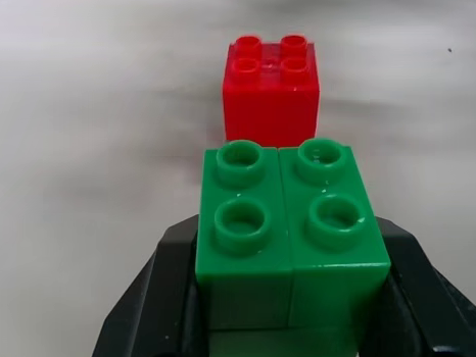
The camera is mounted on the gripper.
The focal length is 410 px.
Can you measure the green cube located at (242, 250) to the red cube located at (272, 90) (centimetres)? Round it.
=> about 8 cm
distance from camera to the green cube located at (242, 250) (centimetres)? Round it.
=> about 7 cm
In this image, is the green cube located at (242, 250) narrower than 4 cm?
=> yes
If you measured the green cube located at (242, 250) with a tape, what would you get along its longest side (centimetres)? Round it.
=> about 4 cm
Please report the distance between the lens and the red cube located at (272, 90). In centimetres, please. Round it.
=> about 13 cm
